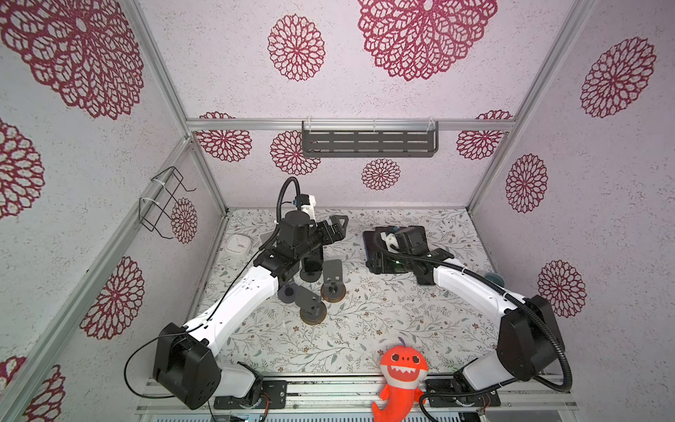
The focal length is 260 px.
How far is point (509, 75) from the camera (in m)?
0.847
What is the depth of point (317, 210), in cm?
123.6
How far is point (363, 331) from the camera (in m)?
0.877
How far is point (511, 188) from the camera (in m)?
1.017
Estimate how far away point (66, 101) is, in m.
0.544
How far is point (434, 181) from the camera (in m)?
1.177
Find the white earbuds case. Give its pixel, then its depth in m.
(238, 243), 1.067 m
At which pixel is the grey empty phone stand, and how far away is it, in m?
(287, 295), 0.956 m
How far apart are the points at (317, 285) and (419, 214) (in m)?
0.593
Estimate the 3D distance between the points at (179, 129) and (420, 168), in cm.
94.5
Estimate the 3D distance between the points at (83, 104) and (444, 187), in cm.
123.0
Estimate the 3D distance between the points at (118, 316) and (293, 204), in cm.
54.0
